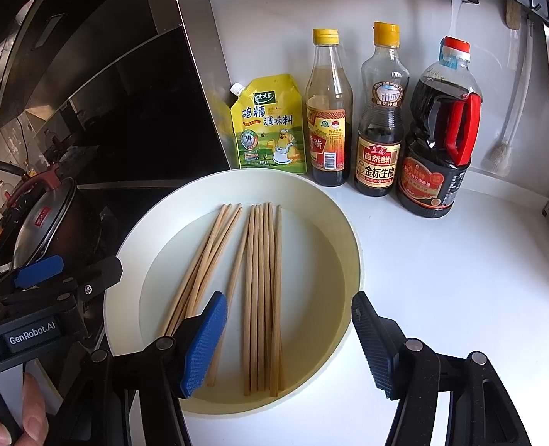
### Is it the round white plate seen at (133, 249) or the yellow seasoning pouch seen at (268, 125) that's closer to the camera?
the round white plate

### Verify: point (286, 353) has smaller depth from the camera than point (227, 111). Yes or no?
yes

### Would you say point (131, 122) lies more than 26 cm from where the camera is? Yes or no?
yes

